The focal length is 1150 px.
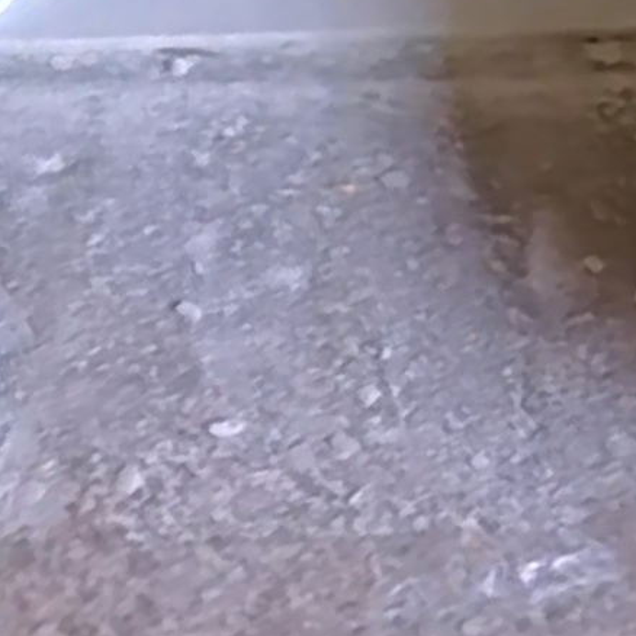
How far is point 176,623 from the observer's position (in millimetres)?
568

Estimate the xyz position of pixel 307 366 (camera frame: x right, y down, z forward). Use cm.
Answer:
(-0.7, 2.8, 67.3)

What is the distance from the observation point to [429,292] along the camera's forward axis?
71.3 cm

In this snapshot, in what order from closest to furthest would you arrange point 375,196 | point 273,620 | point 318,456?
point 273,620 → point 318,456 → point 375,196

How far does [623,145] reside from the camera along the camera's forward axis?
0.805 meters

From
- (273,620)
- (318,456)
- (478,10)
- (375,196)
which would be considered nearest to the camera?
(273,620)

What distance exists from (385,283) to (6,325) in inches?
9.13

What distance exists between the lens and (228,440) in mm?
636

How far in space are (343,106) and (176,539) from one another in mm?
355

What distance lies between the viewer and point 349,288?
710mm

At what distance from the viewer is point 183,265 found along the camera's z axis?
715 millimetres

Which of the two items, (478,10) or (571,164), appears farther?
(478,10)

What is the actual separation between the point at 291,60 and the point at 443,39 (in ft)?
0.377

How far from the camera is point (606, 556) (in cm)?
60.5

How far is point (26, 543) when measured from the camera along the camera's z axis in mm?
589

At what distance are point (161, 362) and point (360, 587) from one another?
177 mm

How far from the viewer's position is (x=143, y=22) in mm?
862

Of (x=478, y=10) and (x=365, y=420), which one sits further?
(x=478, y=10)

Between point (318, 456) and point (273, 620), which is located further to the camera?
point (318, 456)

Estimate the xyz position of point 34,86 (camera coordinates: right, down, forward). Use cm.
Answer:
(-20.3, -16.6, 81.5)

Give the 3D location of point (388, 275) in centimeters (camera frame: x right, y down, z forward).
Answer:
(4.3, -2.6, 71.8)

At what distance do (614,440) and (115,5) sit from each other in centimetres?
49.2

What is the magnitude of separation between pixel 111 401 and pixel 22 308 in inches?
3.61
